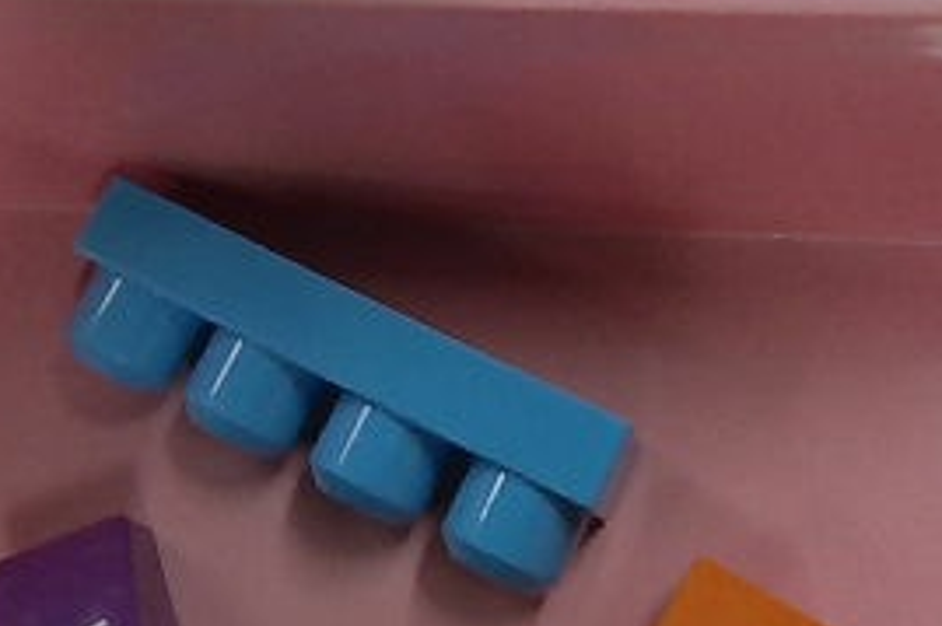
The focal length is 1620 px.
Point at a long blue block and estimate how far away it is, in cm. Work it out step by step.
Location: (278, 337)
Edge pixels: (96, 269), (591, 516)
Size in pixels = √((591 - 96)² + (516 - 269)²) = 553 px
Real size ≈ 12.1 cm
Distance = focal length · real size / size in pixels = 1620 · 12.1 / 553 = 35.4 cm
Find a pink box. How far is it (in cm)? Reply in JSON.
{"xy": [936, 285], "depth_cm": 36.5}
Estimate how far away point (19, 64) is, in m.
0.329
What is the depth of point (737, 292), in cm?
36.9
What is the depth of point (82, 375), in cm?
37.4
